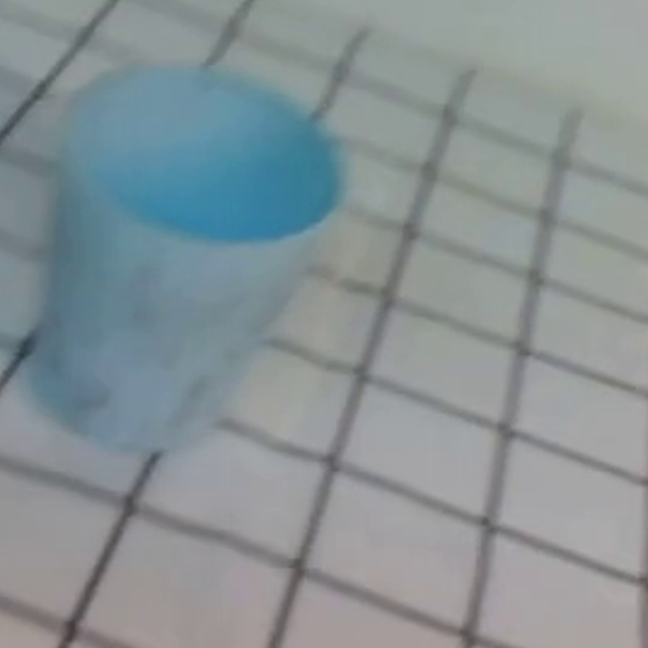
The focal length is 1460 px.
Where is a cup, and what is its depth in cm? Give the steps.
Pixel: (199, 187)
Edges: (161, 448), (216, 70)
Size in pixels = √((216 - 161)² + (448 - 70)²) = 382 px
Real size ≈ 10.7 cm
Depth = focal length · real size / size in pixels = 1460 · 10.7 / 382 = 40.9 cm
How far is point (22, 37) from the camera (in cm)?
55.5
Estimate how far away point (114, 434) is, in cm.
40.3
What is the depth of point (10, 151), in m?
0.502
